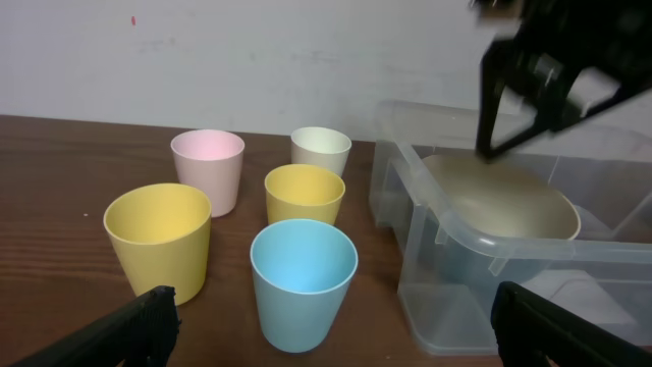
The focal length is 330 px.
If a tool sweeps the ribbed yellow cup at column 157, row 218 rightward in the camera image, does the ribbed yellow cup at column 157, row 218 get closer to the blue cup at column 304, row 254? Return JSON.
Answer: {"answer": "yes"}
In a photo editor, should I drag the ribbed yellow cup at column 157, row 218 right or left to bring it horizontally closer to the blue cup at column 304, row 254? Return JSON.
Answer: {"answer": "right"}
